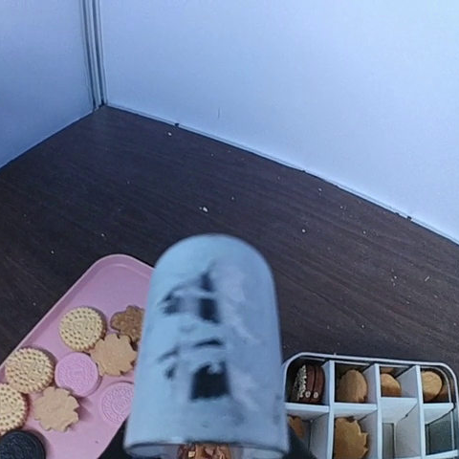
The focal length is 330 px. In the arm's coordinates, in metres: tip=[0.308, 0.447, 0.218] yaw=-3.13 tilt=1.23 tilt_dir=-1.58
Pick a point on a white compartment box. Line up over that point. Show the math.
White compartment box: pixel (406, 427)
Where the gripper would land: below the image
Error right in the image: about 0.189 m
Error up in the image: about -0.001 m
Image right, in the arm's axes = (cos(yaw), sin(yaw)) = (cos(-3.13), sin(-3.13)) = (-1.000, -0.012)
Image up, in the arm's axes = (-sin(yaw), cos(yaw)) = (0.012, -1.000)
Move = error right * image right + error up * image up = 0.189 * (-1.000, -0.012) + (-0.001) * (0.012, -1.000) = (-0.189, -0.001) m
New position = tip + move = (0.308, 0.447) + (-0.189, -0.001) = (0.119, 0.446) m
Length of the move = sqrt((-0.189)^2 + (-0.001)^2) = 0.189 m
Lined up before the move (within 0.02 m)? 0.189 >= 0.02, so no
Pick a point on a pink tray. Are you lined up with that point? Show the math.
Pink tray: pixel (117, 279)
Where the gripper would land: below the image
Error right in the image: about -0.089 m
Error up in the image: about 0.187 m
Image right, in the arm's axes = (cos(yaw), sin(yaw)) = (cos(-3.13), sin(-3.13)) = (-1.000, -0.012)
Image up, in the arm's axes = (-sin(yaw), cos(yaw)) = (0.012, -1.000)
Move = error right * image right + error up * image up = -0.089 * (-1.000, -0.012) + 0.187 * (0.012, -1.000) = (0.091, -0.186) m
New position = tip + move = (0.308, 0.447) + (0.091, -0.186) = (0.399, 0.261) m
Length of the move = sqrt(0.091^2 + (-0.186)^2) = 0.207 m
Lined up (within 0.02 m)? 0.207 >= 0.02, so no
